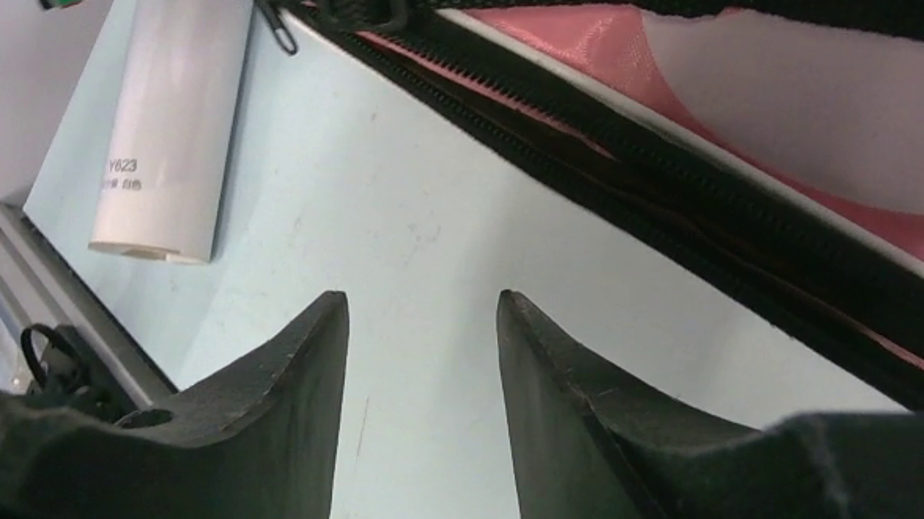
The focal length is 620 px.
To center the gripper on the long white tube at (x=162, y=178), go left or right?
left

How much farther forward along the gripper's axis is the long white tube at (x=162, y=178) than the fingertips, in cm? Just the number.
15.4

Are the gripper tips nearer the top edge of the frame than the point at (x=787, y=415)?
yes

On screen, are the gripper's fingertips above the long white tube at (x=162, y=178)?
no

